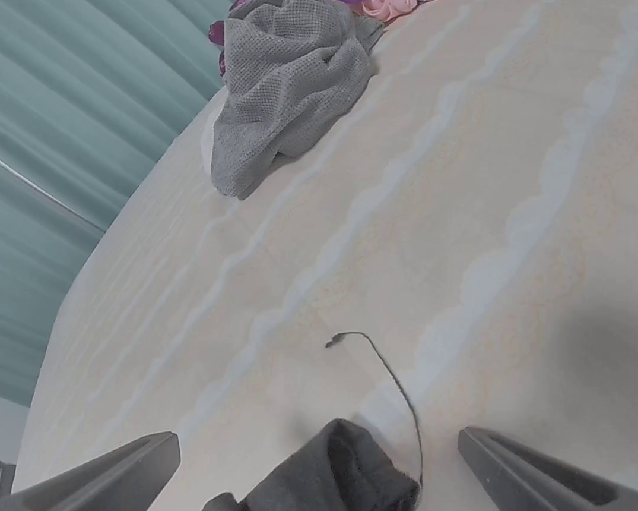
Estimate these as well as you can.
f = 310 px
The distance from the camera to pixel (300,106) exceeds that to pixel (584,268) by 13.5 centimeters.
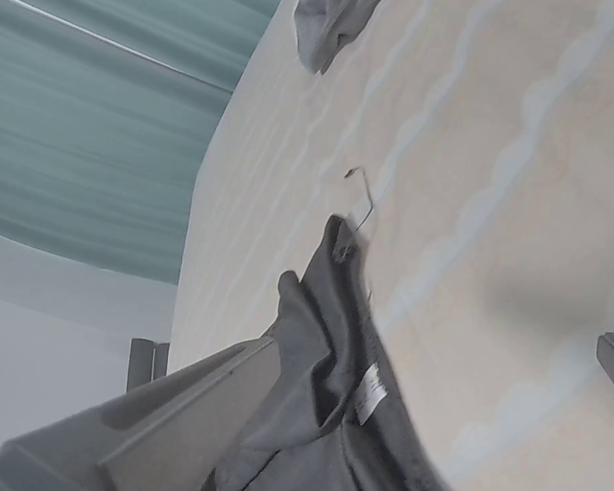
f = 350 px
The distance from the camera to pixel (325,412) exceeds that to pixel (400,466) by 5.2 centimeters.
